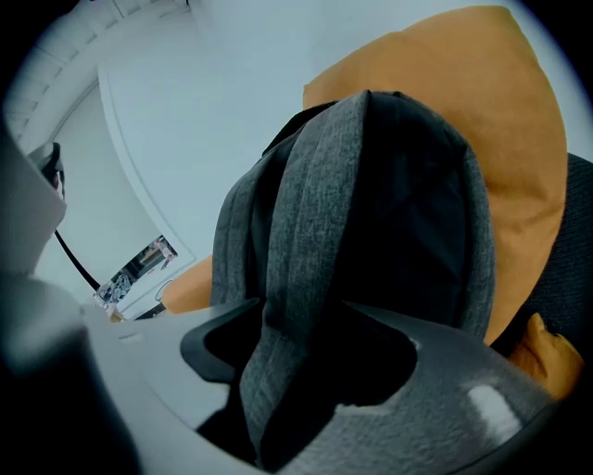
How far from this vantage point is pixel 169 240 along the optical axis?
0.94 meters

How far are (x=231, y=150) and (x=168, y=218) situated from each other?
716mm

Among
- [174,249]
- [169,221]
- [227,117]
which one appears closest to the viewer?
[227,117]

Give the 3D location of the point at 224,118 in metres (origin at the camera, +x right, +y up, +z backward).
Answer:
(-0.499, 0.807, -0.729)

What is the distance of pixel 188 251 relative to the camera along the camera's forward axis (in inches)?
41.01

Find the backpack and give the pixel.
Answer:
(371, 203)

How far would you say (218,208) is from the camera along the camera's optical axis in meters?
0.98

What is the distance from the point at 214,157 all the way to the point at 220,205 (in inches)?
13.99

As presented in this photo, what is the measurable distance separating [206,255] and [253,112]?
3.903 feet

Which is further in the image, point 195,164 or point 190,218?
point 190,218

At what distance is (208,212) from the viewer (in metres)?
0.97

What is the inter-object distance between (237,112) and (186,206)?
2.527 ft

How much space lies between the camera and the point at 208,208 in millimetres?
960

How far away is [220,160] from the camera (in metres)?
0.84

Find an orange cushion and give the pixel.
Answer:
(500,140)

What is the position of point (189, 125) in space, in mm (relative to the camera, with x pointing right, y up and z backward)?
(-737, 752, -664)

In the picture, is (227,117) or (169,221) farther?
(169,221)

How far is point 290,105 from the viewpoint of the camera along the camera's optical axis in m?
0.57

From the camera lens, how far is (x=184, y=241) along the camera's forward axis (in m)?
0.99
